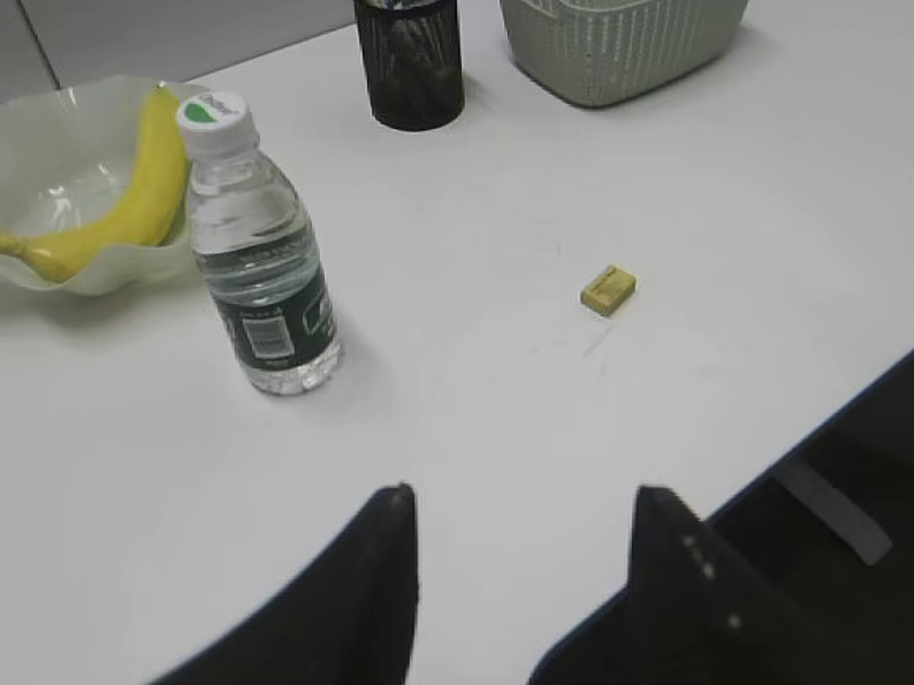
**Question:** Am I, at my fingertips, closer than 0.2 m to the small yellow eraser? Write 1 for yes and 0 for no.
**Answer:** 0

